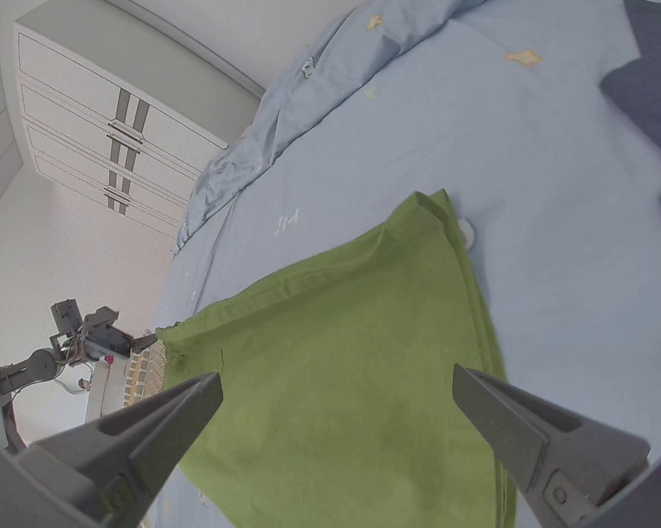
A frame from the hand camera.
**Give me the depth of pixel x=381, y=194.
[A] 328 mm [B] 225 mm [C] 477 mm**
[B] 225 mm

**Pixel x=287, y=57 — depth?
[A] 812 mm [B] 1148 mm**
[B] 1148 mm

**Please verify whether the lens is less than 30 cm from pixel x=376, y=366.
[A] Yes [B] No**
[A] Yes

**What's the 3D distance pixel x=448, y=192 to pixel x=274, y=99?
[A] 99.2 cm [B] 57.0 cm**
[B] 57.0 cm

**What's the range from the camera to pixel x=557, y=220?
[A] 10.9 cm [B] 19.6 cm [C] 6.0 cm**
[A] 10.9 cm

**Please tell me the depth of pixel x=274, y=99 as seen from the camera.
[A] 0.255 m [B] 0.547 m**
[B] 0.547 m

